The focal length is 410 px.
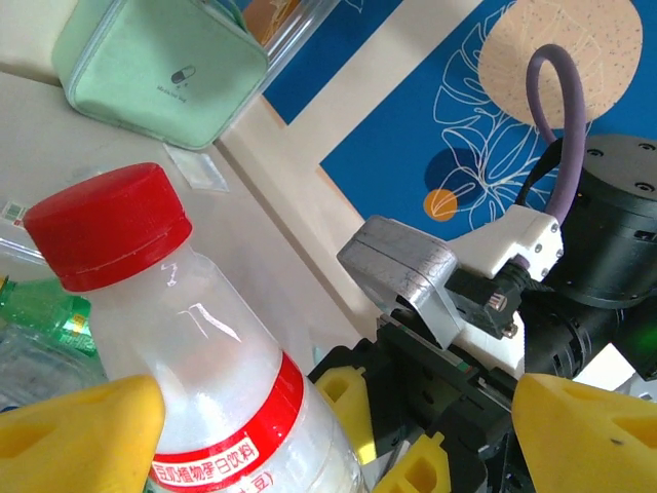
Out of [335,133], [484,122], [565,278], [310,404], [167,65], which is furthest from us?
[335,133]

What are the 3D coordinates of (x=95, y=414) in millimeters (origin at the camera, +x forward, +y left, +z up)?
(73, 42, -31)

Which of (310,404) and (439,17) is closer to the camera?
(310,404)

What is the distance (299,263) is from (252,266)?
144 millimetres

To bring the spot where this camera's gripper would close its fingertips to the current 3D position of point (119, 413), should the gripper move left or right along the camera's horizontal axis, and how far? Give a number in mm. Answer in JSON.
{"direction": "left", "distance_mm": 43}

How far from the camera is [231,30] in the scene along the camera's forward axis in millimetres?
586

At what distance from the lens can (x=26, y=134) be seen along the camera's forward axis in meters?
0.47

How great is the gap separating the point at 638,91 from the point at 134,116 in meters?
0.77

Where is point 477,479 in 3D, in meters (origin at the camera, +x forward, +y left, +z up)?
(0.132, -0.049, -0.077)

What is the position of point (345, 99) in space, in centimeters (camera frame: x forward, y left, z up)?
(81.3, -3.3, 29.6)

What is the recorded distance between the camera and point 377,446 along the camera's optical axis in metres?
0.20

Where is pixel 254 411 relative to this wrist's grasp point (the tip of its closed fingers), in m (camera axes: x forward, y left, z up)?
(0.013, 0.022, -0.009)

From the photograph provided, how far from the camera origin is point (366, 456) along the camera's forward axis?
19.2cm

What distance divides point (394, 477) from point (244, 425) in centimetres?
6.5

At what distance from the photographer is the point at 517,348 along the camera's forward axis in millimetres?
156

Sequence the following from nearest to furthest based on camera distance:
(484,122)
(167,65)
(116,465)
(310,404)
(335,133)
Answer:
1. (116,465)
2. (310,404)
3. (167,65)
4. (484,122)
5. (335,133)

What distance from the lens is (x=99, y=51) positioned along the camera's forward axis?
0.52 meters

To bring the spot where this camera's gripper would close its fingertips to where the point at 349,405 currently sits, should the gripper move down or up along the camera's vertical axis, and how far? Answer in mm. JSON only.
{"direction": "down", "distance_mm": 33}

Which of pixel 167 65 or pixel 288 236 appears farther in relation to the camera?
pixel 288 236

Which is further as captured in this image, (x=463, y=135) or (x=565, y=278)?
(x=463, y=135)

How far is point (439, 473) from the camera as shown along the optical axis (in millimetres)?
136

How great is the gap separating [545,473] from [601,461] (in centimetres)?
2.0

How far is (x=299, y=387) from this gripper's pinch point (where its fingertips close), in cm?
3.2

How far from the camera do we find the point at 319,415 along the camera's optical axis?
12.8cm

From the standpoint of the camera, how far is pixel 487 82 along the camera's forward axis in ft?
2.33

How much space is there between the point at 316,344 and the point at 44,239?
562mm

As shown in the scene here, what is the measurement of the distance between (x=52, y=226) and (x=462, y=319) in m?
0.12
